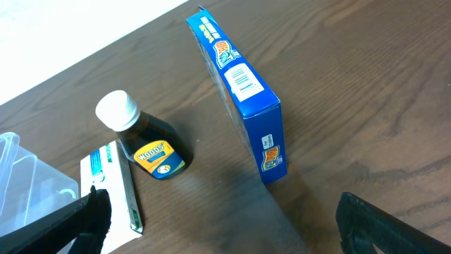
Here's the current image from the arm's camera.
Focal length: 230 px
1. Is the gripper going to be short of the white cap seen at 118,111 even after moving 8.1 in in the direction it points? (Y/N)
N
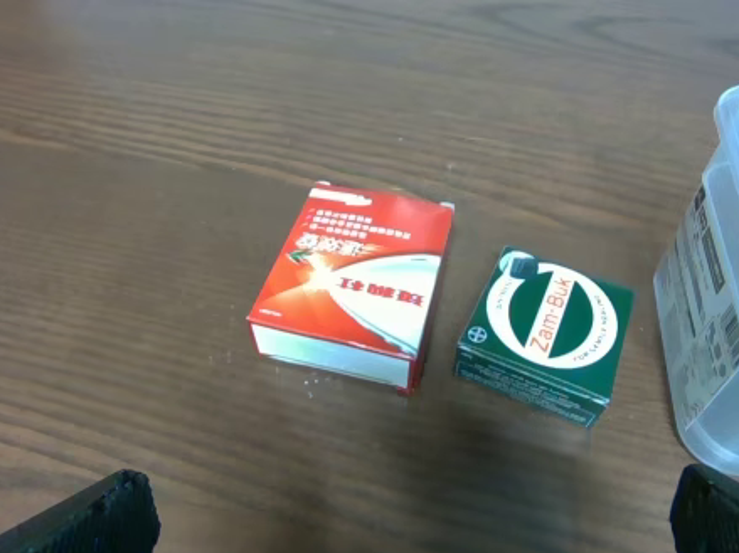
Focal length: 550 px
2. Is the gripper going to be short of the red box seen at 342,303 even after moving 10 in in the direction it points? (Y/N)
N
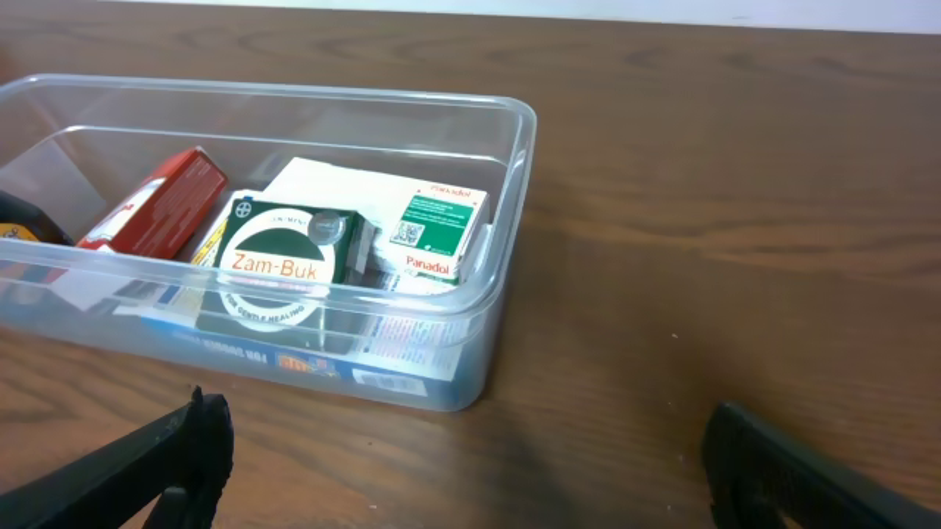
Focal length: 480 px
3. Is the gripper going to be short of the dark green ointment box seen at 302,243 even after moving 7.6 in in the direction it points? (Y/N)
N
